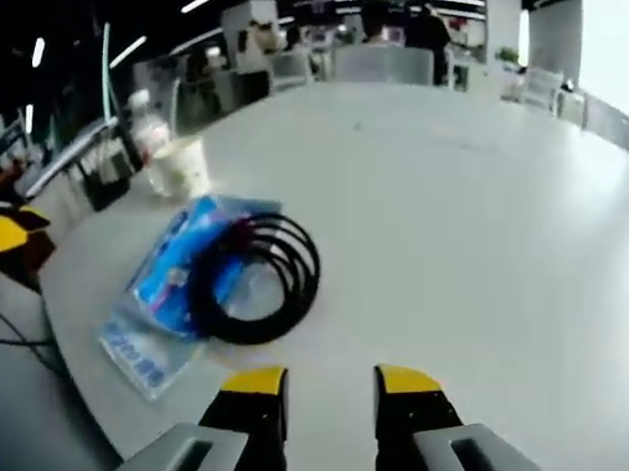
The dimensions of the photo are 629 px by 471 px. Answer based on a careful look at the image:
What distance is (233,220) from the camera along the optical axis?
0.815 feet

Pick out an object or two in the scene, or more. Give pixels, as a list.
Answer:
- cable coil (254, 275)

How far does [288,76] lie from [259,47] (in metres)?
0.613

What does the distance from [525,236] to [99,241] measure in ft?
1.909

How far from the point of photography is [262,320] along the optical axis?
0.177 m

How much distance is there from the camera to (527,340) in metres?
0.136

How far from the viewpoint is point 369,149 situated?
0.390m

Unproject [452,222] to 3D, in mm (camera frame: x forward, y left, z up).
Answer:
(243, -140, 15)

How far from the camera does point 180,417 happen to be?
133mm

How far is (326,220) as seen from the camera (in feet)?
0.888

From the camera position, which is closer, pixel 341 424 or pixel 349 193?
pixel 341 424

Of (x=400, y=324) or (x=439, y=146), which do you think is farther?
(x=439, y=146)

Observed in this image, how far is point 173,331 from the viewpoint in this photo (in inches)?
6.65

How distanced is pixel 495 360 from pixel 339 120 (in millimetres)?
508

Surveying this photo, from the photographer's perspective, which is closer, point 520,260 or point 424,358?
point 424,358

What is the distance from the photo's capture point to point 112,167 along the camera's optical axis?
1.486 meters

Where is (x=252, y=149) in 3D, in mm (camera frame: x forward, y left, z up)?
(456, 113, 158)

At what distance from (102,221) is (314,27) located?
374.0 cm
